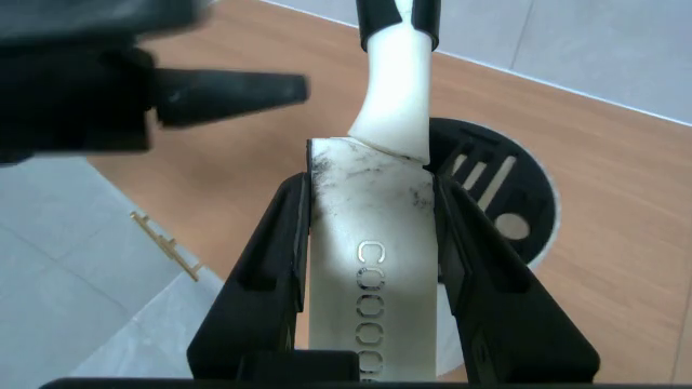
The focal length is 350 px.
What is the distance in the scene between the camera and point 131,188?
574mm

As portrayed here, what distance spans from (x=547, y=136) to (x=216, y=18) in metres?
0.921

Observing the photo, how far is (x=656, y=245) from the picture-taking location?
445mm

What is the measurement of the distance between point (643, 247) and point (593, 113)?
250 mm

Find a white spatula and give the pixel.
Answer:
(372, 233)

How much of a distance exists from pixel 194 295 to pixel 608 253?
1.298m

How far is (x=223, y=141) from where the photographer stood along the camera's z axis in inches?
25.21

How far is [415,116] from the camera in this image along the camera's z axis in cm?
13.5

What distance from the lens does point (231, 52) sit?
2.880 ft

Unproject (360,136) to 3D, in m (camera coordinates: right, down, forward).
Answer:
(0.006, -0.022, 0.136)

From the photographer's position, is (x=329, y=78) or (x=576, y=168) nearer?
(x=576, y=168)

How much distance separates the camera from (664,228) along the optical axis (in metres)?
0.461

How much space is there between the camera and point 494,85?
0.671 metres

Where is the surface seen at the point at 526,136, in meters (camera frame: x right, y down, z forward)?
(0.298, -0.096, 0.583)

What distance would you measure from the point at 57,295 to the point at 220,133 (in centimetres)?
75.8

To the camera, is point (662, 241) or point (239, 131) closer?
point (662, 241)

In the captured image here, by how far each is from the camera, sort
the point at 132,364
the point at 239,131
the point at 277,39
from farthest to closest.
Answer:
1. the point at 132,364
2. the point at 277,39
3. the point at 239,131

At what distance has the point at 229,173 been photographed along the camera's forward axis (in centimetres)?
58.1
